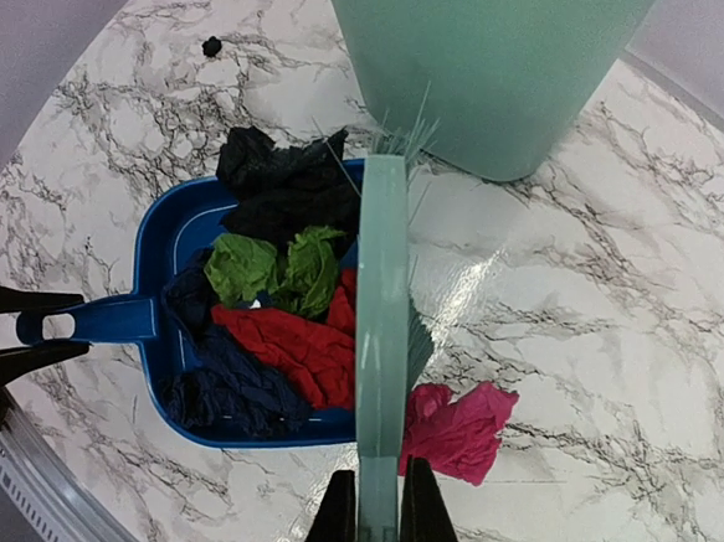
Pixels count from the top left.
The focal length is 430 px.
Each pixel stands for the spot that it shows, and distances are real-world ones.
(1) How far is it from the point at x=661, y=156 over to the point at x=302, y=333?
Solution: 400mm
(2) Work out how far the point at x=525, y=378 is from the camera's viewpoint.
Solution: 328mm
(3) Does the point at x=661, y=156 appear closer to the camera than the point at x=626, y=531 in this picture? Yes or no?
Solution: no
